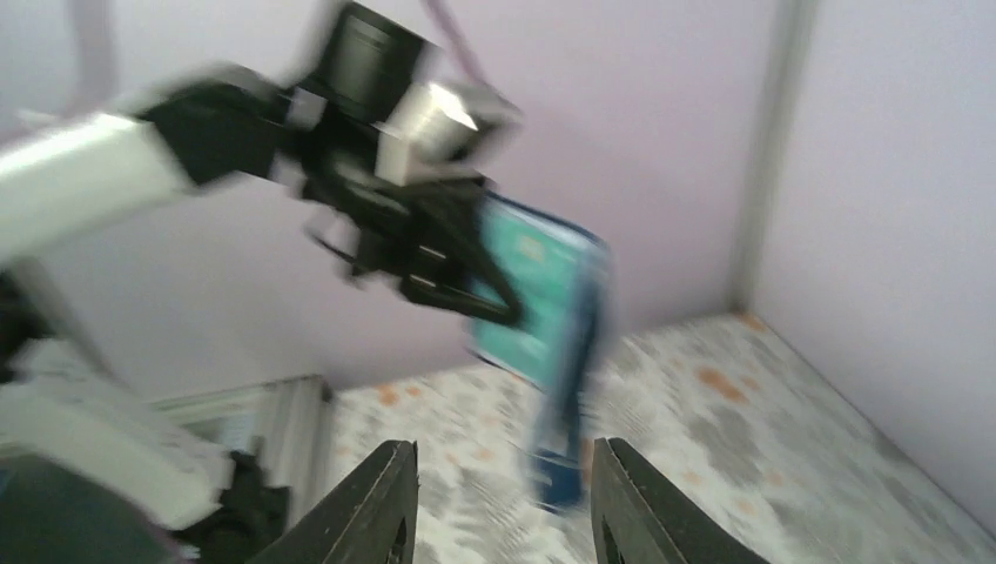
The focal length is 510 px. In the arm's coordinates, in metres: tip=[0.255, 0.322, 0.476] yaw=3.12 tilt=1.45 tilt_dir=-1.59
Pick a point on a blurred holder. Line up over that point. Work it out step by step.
Blurred holder: pixel (576, 353)
Going straight down, the gripper lands: below the picture
Gap right in the picture ≈ 0.025 m
Gap up in the picture ≈ 0.106 m
Picture right, in the arm's axes = (cos(yaw), sin(yaw)) = (cos(3.12), sin(3.12)) = (-1.000, 0.022)
Picture up, in the arm's axes = (-sin(yaw), cos(yaw)) = (-0.022, -1.000)
Move = gap right · picture right + gap up · picture up = 0.025 · (-1.000, 0.022) + 0.106 · (-0.022, -1.000) = (-0.027, -0.105) m
Goal = tip + move = (0.255, 0.322) + (-0.027, -0.105) = (0.228, 0.217) m
Distance to move = √((-0.027)² + (-0.105)²) = 0.108 m
Lined up already (within 0.02 m)? 0.108 ≥ 0.02, so no
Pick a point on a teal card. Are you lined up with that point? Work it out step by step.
Teal card: pixel (529, 294)
Going straight down, the gripper lands: below the picture
Gap right in the picture ≈ 0.005 m
Gap up in the picture ≈ 0.172 m
Picture right, in the arm's axes = (cos(yaw), sin(yaw)) = (cos(3.12), sin(3.12)) = (-1.000, 0.022)
Picture up, in the arm's axes = (-sin(yaw), cos(yaw)) = (-0.022, -1.000)
Move = gap right · picture right + gap up · picture up = 0.005 · (-1.000, 0.022) + 0.172 · (-0.022, -1.000) = (-0.009, -0.172) m
Goal = tip + move = (0.255, 0.322) + (-0.009, -0.172) = (0.246, 0.150) m
Distance to move = √((-0.009)² + (-0.172)²) = 0.172 m
Lined up (within 0.02 m)? 0.172 ≥ 0.02, so no
